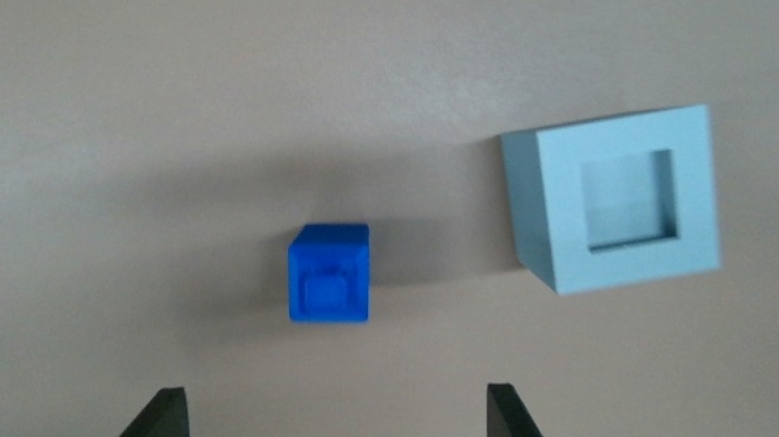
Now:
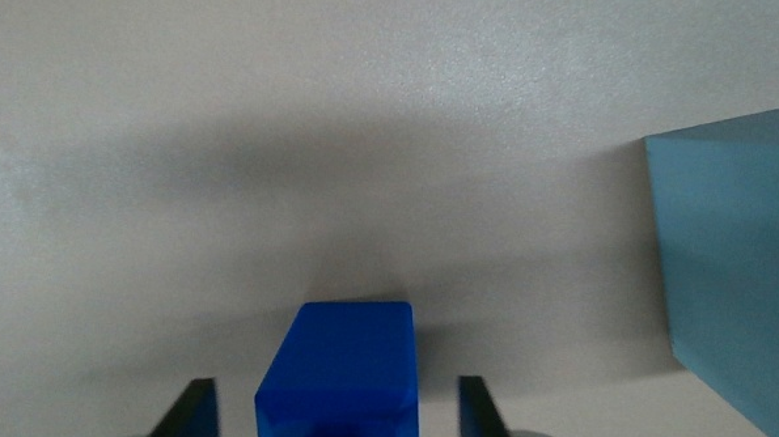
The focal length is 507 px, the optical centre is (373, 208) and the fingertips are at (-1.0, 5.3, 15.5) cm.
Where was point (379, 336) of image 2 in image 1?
[350, 233]
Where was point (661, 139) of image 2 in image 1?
[509, 135]
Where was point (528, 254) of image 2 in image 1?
[437, 197]
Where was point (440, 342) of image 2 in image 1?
[385, 246]
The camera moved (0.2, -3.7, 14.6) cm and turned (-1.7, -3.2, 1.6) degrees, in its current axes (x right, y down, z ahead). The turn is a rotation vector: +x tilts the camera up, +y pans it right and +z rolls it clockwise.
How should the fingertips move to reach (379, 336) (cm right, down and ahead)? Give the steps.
Match in image 1: (350, 233)
Lens distortion: small
Corrected for the turn = (350, 233) rotated by (1.7, 3.2, -1.6) degrees = (379, 218)
Parallax in y = 218 - 336 = -118 px
Pixels from centre = 218 - 208 = 10 px
Depth = (focal length * move down - pixels from centre * move ahead) / parallax = (507 * (-3.7) - 10 * 14.6) / (-118) = (-1875.9 - 146) / (-118) = -2021.9 / (-118) = 17.1 cm
Right of the camera = (x - centre x) * depth / focal length = (379 - 373) * 17.1 / 507 = 0.2 cm
Down from the camera = (y - centre y) * depth / focal length = (336 - 208) * 17.1 / 507 = 4.3 cm
Offset = (right, down, depth) - fingertips = (0.2, 4.3, 17.1) - (-1.0, 5.3, 15.5) = (1.2, -1.0, 1.6) cm
Between the fingers? no
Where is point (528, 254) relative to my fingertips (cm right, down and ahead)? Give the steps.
Match in image 1: (437, 197)
Lens distortion: small
Corrected for the turn = (437, 197) rotated by (1.7, 3.2, -1.6) degrees = (466, 180)
Parallax in y = 180 - 254 = -74 px
Pixels from centre = 180 - 208 = -28 px
Depth = (focal length * move down - pixels from centre * move ahead) / parallax = (507 * (-3.7) - (-28) * 14.6) / (-74) = (-1875.9 - (-408.8)) / (-74) = -1467.1 / (-74) = 19.8 cm
Right of the camera = (x - centre x) * depth / focal length = (528 - 373) * 19.8 / 507 = 6.1 cm
Down from the camera = (y - centre y) * depth / focal length = (254 - 208) * 19.8 / 507 = 1.8 cm
Offset = (right, down, depth) - fingertips = (6.1, 1.8, 19.8) - (-1.0, 5.3, 15.5) = (7.1, -3.5, 4.3) cm
Between the fingers? no
